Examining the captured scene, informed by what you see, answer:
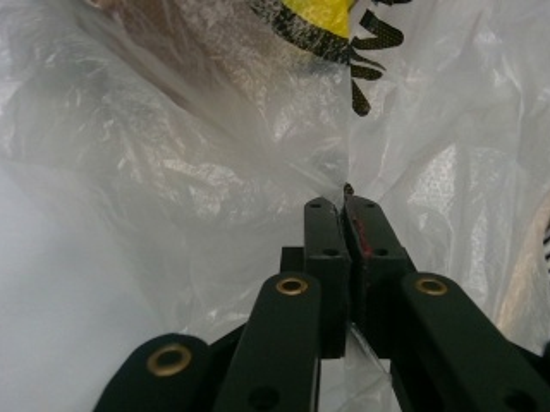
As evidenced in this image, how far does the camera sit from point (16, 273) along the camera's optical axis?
0.406 feet

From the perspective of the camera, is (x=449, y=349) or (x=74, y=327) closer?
(x=449, y=349)

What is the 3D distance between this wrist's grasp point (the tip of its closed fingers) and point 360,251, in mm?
32

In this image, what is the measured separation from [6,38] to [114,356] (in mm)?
114

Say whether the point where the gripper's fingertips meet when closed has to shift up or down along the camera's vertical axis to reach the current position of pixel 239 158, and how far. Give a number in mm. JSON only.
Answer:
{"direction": "up", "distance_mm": 25}

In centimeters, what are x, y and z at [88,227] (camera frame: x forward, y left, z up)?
(11.8, 5.7, -0.7)

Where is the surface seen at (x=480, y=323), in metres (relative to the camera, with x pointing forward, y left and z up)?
(0.059, -0.034, -0.020)

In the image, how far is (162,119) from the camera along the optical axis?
0.140 m

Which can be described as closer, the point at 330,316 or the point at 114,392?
the point at 114,392

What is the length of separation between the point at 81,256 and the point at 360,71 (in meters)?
0.133

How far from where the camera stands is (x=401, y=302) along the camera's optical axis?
0.070 meters

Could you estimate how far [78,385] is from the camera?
0.386 feet

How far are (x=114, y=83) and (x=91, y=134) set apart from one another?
0.070 feet

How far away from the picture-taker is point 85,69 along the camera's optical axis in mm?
138

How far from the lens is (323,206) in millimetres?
103

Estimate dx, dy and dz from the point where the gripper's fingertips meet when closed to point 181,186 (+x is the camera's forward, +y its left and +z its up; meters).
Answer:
(0.022, 0.051, 0.015)

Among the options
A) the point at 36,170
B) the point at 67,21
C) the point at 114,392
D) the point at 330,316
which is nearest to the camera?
the point at 114,392

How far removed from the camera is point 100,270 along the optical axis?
0.114m

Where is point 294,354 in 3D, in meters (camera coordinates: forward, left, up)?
(0.055, -0.003, -0.022)

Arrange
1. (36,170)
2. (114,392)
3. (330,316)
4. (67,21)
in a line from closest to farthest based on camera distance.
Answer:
1. (114,392)
2. (330,316)
3. (36,170)
4. (67,21)

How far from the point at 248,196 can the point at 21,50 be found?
9.2cm

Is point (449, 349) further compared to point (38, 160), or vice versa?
point (38, 160)

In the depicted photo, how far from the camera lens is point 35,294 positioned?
4.84 inches

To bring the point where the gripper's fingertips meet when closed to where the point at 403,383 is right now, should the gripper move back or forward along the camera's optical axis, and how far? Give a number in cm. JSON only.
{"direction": "back", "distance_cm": 4.4}

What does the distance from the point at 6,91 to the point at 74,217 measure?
1.95 inches

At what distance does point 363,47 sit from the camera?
0.170 metres

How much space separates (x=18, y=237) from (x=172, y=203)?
0.164ft
